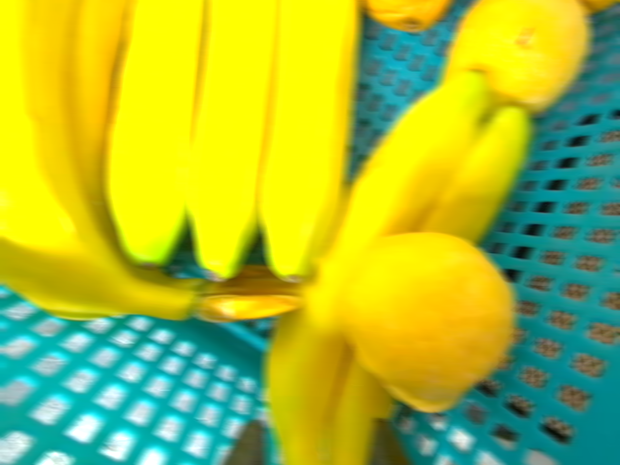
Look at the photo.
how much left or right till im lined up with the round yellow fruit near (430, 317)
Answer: Just about 35 mm to the right.
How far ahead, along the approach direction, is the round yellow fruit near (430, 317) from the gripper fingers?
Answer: 26 mm forward.
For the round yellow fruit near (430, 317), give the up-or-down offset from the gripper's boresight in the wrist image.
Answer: Target offset 19 mm up.
